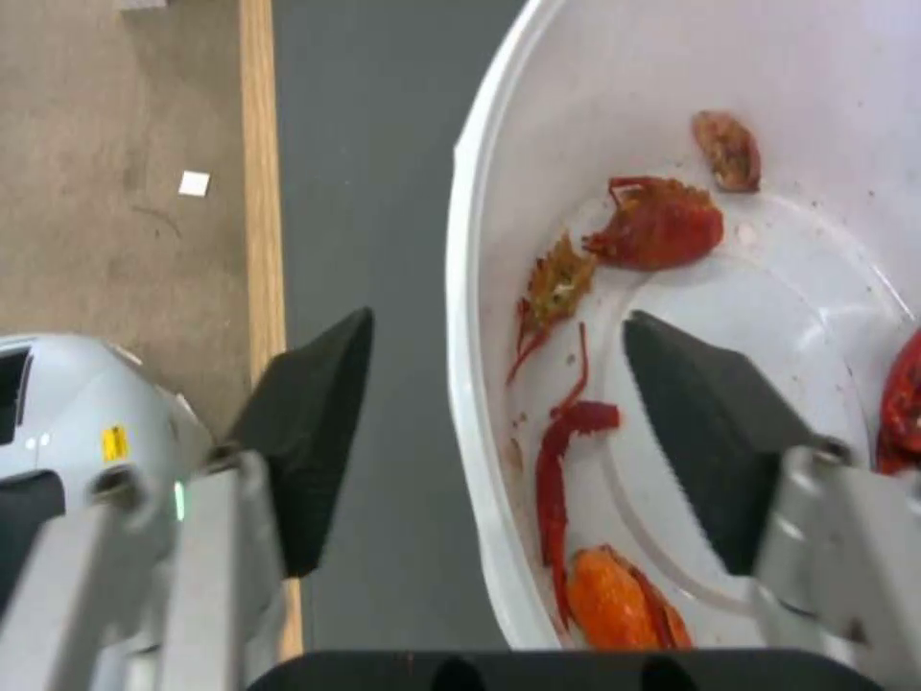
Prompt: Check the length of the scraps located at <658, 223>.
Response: ~0.046 m.

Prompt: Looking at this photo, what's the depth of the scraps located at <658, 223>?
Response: ~0.195 m.

